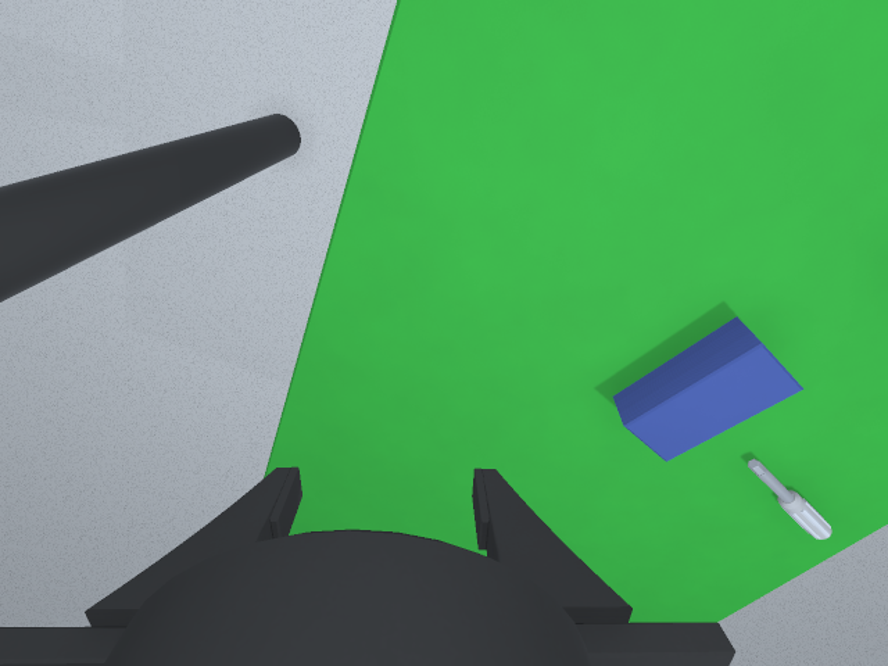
Prompt: Robot hand: nearer to the block at (704, 391) or to the screwdriver at (794, 504)? Tell me briefly.
Response: Nearer: the block

Prompt: Robot hand: nearer to the point at (860, 380) or to the point at (681, 434)? Tell me briefly.
Response: Nearer: the point at (681, 434)

Prompt: The point at (550, 353) is to the right of the end effector, true?
Response: Yes.

